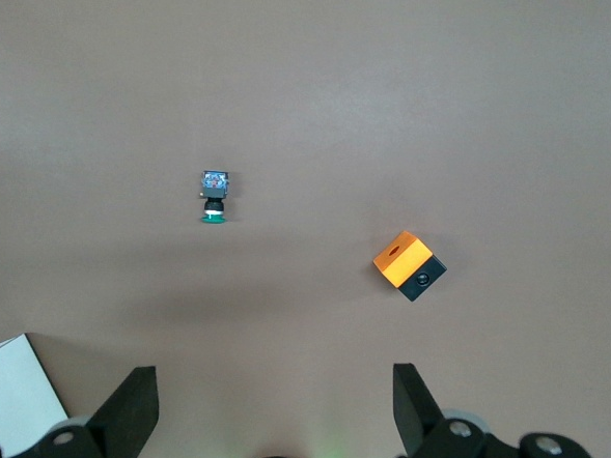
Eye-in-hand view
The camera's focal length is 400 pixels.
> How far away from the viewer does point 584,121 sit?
It's 61.8 centimetres away.
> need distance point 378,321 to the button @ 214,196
33.4 centimetres
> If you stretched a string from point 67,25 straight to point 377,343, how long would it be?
The distance is about 68.9 centimetres.
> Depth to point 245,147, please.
Point 245,147 sits about 61.8 centimetres away.
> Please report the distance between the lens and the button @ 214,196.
Around 60.2 centimetres.
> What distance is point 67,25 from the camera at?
Close to 58.4 centimetres.
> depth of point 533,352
I'd say 67.9 centimetres.
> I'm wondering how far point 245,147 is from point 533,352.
Close to 58.9 centimetres.
